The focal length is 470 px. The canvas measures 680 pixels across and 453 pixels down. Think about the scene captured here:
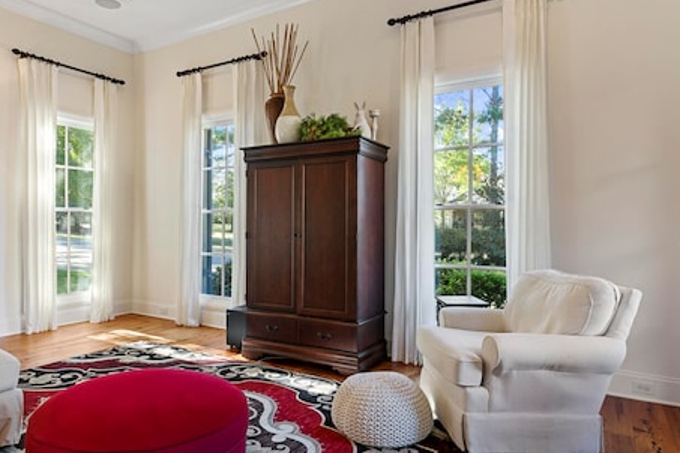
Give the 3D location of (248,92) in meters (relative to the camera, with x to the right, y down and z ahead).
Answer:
(-0.98, -1.41, 4.95)

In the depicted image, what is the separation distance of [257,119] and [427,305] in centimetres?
259

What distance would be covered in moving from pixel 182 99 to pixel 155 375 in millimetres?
4248

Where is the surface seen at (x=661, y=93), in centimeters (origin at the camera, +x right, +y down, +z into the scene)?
(209, -86, 331)

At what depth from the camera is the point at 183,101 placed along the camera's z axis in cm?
542

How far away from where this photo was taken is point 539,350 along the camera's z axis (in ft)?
7.32

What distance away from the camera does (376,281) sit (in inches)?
156

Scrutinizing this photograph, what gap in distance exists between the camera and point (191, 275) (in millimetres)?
5254

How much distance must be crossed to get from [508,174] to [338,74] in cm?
187

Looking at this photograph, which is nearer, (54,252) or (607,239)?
(607,239)

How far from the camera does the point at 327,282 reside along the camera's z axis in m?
3.76

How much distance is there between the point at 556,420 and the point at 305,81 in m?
3.63

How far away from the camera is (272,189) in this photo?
13.2 ft

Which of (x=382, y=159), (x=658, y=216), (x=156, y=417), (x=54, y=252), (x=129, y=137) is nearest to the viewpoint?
(x=156, y=417)

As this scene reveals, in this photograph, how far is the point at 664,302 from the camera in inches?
128

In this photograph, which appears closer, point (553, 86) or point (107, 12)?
point (553, 86)

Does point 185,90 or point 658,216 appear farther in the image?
point 185,90

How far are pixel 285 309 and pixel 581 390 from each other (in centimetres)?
228

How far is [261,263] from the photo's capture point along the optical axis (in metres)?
4.07

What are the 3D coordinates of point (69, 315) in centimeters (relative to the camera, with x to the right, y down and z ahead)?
(-310, 102, 514)

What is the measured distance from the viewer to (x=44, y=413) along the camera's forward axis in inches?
65.1

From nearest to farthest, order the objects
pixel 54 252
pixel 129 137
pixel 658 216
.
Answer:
pixel 658 216 → pixel 54 252 → pixel 129 137

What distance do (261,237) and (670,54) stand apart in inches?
125
